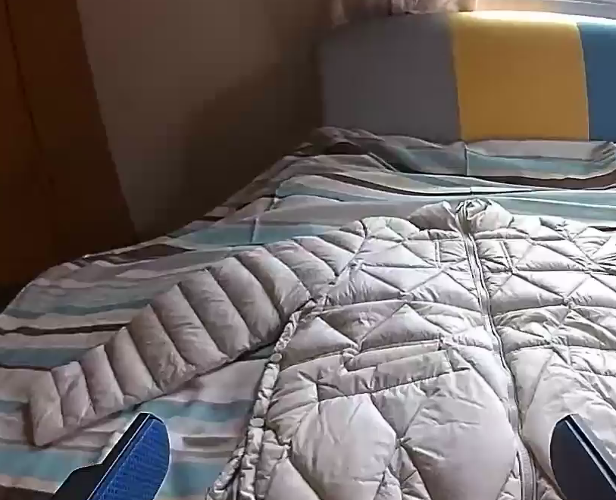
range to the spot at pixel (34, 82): 135 cm
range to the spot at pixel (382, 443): 36 cm
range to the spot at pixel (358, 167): 112 cm
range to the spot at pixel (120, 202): 190 cm
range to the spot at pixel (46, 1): 135 cm
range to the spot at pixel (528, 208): 87 cm
